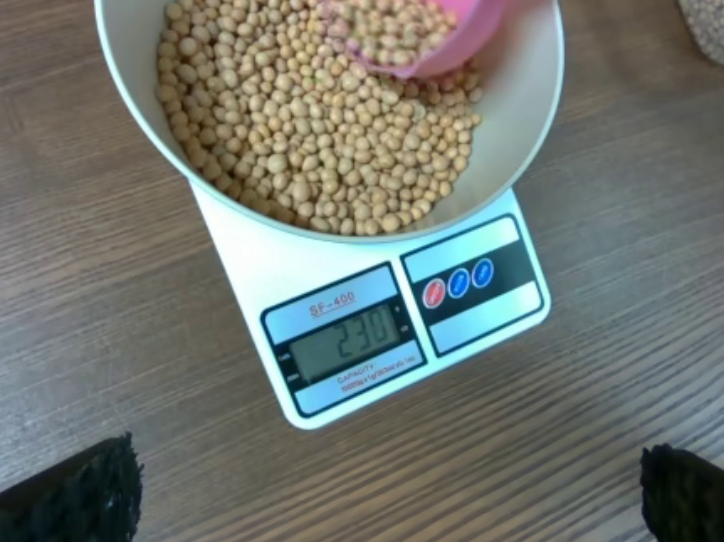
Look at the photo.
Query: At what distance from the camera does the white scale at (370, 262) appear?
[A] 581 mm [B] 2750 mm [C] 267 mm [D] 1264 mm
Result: [C] 267 mm
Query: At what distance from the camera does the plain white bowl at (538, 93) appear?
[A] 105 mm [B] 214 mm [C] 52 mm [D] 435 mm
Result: [B] 214 mm
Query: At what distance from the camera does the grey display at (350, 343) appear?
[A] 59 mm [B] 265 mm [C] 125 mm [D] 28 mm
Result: [B] 265 mm
